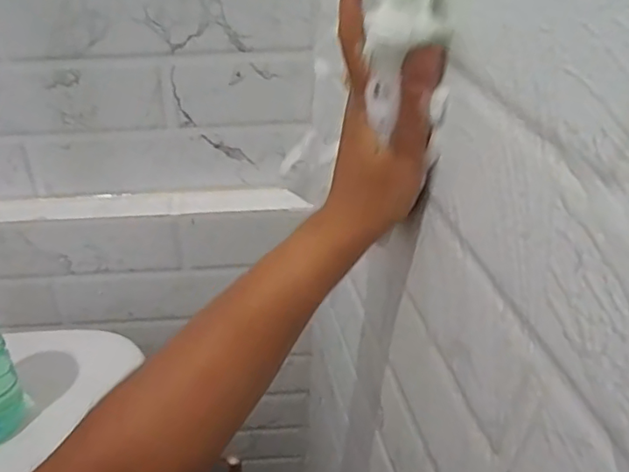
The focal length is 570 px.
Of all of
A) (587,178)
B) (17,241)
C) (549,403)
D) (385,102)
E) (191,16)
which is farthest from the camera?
(17,241)

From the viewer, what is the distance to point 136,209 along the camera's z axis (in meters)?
0.601

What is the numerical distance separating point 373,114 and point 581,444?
190 millimetres

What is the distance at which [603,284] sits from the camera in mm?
205

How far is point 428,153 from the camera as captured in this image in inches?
12.67

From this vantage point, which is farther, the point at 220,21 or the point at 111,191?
the point at 111,191

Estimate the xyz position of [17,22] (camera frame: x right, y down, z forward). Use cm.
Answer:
(-27.3, -19.5, 50.1)

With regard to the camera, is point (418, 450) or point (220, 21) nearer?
point (418, 450)

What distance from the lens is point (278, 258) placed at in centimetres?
34.5

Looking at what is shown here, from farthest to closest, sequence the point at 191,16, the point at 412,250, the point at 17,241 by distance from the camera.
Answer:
the point at 17,241
the point at 191,16
the point at 412,250

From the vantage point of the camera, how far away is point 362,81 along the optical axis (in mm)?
328

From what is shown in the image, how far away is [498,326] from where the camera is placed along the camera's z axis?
0.273m

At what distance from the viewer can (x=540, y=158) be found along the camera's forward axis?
0.234 metres

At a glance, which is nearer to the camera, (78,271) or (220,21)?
(220,21)

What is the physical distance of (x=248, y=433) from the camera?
2.676ft

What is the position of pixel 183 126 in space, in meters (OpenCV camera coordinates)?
(-0.137, -0.113, 0.582)

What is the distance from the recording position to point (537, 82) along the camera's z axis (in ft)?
0.763

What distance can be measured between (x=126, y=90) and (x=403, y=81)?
0.345 m

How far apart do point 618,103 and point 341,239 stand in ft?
0.573

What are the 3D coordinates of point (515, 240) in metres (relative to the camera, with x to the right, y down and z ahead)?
(0.085, 0.002, 0.254)

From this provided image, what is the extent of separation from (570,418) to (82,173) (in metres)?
0.524

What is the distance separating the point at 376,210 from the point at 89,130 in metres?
0.371

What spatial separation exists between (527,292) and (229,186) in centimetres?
42.8
